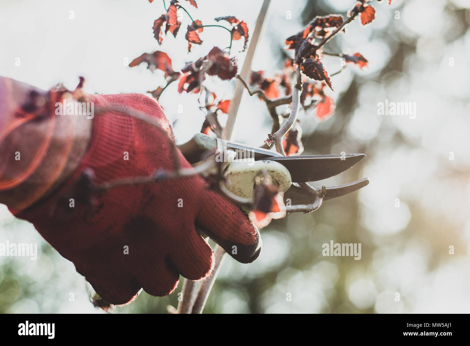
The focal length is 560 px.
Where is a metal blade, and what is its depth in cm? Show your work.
Location: (316, 166)
Edge pixels: (263, 159), (365, 156)
Size in pixels = sqrt((365 - 263)**2 + (159 - 156)**2) = 102 px
Real size ~ 5.9 cm
Depth = focal length * real size / size in pixels = 560 * 5.9 / 102 = 32.4 cm
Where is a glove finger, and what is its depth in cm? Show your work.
Location: (229, 228)
Edge pixels: (203, 197), (257, 257)
Size in pixels = sqrt((257 - 203)**2 + (257 - 197)**2) = 81 px
Real size ~ 4.4 cm
Depth = focal length * real size / size in pixels = 560 * 4.4 / 81 = 30.4 cm
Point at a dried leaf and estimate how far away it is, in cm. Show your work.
Location: (315, 71)
Edge pixels: (303, 62), (332, 87)
Size in pixels = sqrt((332 - 303)**2 + (87 - 62)**2) = 38 px
Real size ~ 2.5 cm
Depth = focal length * real size / size in pixels = 560 * 2.5 / 38 = 36.8 cm
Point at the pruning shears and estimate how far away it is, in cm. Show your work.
Location: (276, 169)
Edge pixels: (180, 149), (366, 184)
Size in pixels = sqrt((366 - 180)**2 + (184 - 149)**2) = 189 px
Real size ~ 10.8 cm
Depth = focal length * real size / size in pixels = 560 * 10.8 / 189 = 32.0 cm
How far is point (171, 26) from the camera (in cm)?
38.9
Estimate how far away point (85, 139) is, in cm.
26.0
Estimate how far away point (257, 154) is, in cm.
32.3
